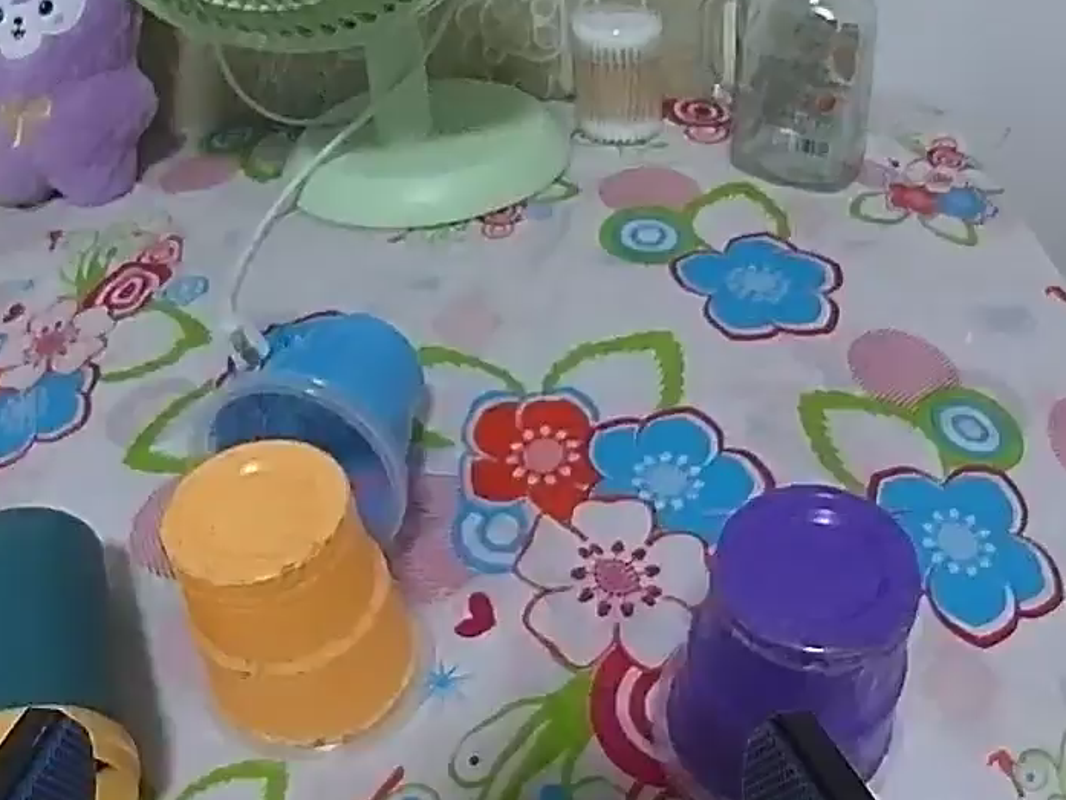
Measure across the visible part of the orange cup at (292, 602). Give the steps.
Physical size ≈ 9.3 cm
Edge pixels: (237, 445), (341, 741)
Size in pixels = √((341 − 237)² + (741 − 445)²) = 314 px
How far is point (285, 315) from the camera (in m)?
0.46
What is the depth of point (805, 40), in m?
0.43
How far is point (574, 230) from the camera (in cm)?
48.3
